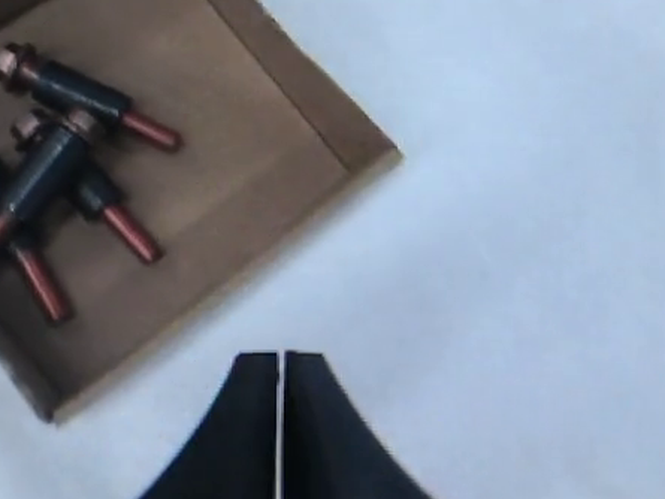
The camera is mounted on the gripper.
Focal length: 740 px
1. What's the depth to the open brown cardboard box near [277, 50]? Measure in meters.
Around 0.271 meters
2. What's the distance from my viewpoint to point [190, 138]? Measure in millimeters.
Around 284 millimeters
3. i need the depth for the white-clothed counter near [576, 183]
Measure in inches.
Around 12.7 inches
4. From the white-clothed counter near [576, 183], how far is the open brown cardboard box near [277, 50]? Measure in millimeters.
Around 142 millimeters
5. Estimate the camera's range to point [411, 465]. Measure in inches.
Around 11.6 inches
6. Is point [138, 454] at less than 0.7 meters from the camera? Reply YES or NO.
YES
